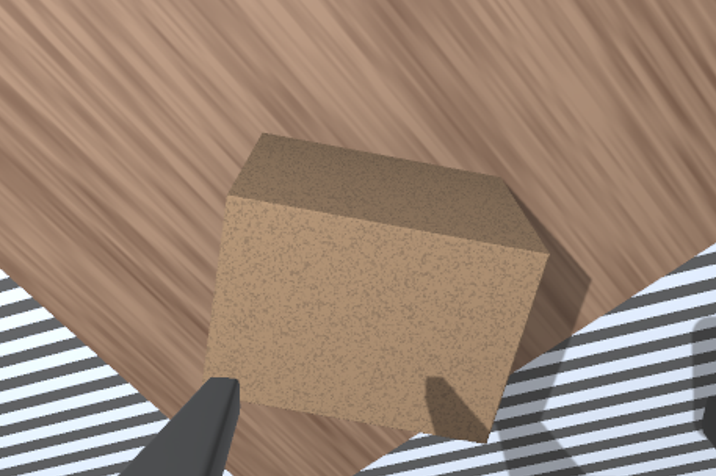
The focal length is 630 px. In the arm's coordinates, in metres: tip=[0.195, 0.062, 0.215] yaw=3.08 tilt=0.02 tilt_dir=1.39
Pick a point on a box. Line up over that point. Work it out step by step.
Box: at (372, 288)
Where the gripper would land: (404, 139)
Error right in the image ≈ -0.015 m
Error up in the image ≈ -0.031 m
Image right, in the arm's axes = (cos(yaw), sin(yaw)) = (cos(3.08), sin(3.08)) = (-0.998, 0.062)
Image up, in the arm's axes = (-sin(yaw), cos(yaw)) = (-0.062, -0.998)
Move = error right * image right + error up * image up = -0.015 * (-0.998, 0.062) + (-0.031) * (-0.062, -0.998) = (0.017, 0.030) m
Goal = tip + move = (0.195, 0.062) + (0.017, 0.030) = (0.212, 0.092) m
Distance to move = sqrt(0.017^2 + 0.030^2) = 0.034 m
Lined up before moving (within 0.02 m)? 0.034 >= 0.02, so no
